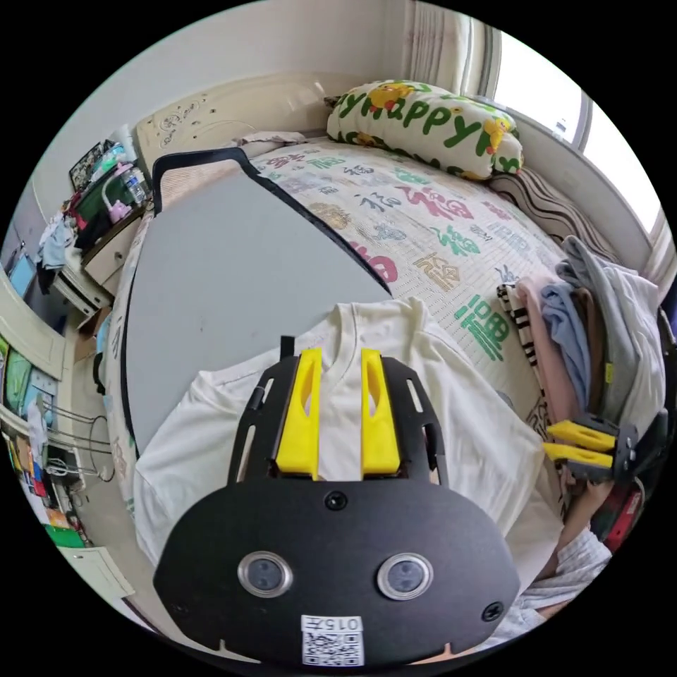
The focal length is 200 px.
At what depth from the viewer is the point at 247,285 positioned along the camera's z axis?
0.26m

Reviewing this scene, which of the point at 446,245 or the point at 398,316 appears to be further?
the point at 446,245

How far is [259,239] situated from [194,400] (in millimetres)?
283

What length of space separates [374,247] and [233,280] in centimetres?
23.1

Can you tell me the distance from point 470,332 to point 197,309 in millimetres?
390

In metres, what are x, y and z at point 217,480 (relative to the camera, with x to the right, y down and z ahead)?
(-0.126, 0.134, 0.151)

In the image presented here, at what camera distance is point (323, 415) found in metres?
0.18

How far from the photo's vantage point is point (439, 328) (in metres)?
0.22

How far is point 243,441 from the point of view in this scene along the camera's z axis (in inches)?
2.66

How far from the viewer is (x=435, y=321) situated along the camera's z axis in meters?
0.23

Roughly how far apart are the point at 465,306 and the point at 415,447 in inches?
10.55

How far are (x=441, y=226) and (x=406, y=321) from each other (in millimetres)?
284

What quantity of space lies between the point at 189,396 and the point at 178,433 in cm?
4.5

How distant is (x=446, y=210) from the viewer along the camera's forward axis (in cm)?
38.2

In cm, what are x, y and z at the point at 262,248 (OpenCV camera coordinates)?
(-13.4, -16.7, 29.6)

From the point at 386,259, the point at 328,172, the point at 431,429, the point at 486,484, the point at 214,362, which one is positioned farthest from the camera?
the point at 328,172

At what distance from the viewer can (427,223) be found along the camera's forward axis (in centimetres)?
34.3

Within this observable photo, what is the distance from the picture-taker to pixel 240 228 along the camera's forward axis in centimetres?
33.0

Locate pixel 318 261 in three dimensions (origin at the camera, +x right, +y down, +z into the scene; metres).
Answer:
(-0.035, -0.126, 0.277)

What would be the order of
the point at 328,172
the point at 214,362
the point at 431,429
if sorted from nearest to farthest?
the point at 431,429
the point at 214,362
the point at 328,172

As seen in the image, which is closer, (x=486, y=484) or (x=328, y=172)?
(x=486, y=484)

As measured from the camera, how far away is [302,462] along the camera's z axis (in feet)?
0.20

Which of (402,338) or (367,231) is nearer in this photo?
(402,338)
